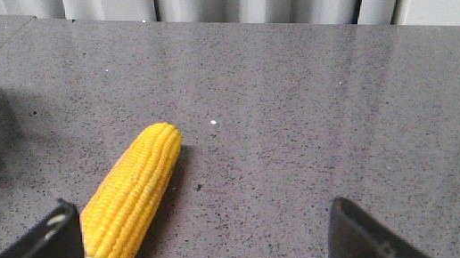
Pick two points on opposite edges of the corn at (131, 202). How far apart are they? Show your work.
Real size ≈ 4.7 cm
Edge pixels: (99, 187), (154, 213)
Size in pixels = √((154 - 99)² + (213 - 187)²) = 61 px
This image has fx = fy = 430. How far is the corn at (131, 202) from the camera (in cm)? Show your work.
Distance from the camera = focal length · real size / size in pixels = 430 · 4.7 / 61 = 33.1 cm
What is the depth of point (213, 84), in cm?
53.1
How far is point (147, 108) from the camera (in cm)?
49.8
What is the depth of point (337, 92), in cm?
50.4
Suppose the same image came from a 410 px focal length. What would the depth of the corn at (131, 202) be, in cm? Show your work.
Distance from the camera = focal length · real size / size in pixels = 410 · 4.7 / 61 = 31.6 cm
